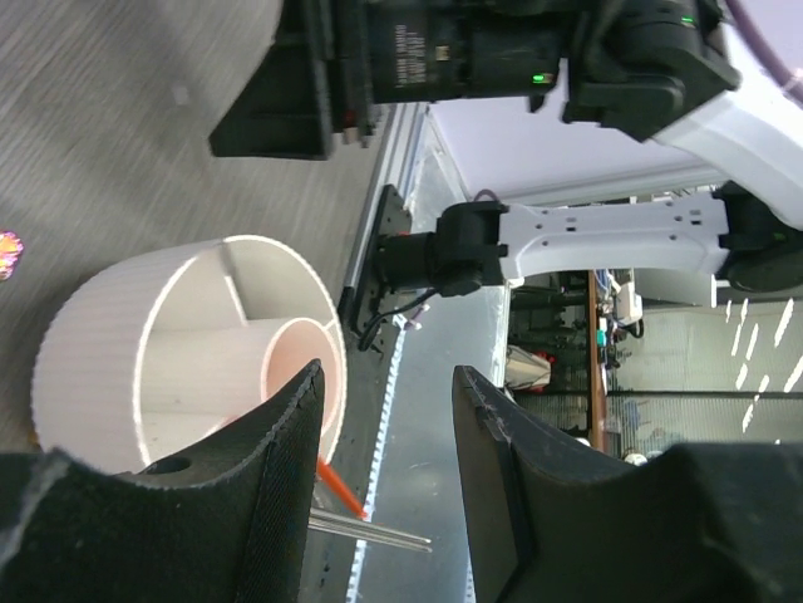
How far should I advance the hand so its fingertips are level with the white compartmented cup at (185,336) in inches? Answer: about 2.5 inches
Which way is the white compartmented cup at (185,336) from the fingertips, left or right, and how far in inches? Answer: 4.1 inches to the left
